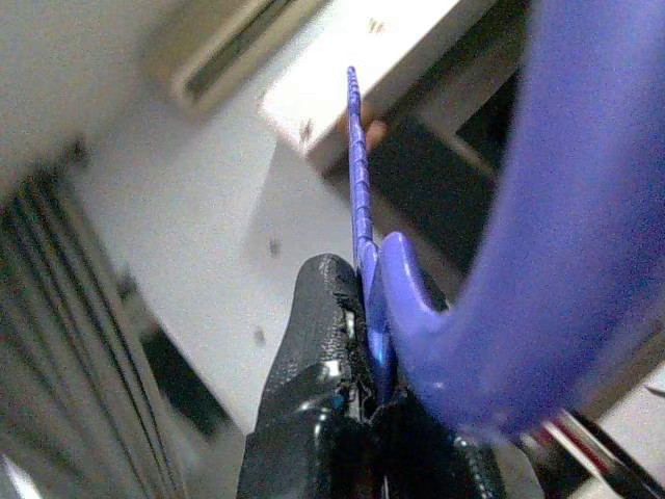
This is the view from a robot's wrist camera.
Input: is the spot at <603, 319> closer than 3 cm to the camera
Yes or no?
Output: no
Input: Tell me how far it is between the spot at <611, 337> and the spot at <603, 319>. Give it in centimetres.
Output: 0.3 cm
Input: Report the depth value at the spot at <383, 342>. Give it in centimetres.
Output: 6.9 cm
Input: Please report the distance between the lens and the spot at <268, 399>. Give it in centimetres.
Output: 6.4 cm
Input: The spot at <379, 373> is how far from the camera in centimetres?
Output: 6.7 cm
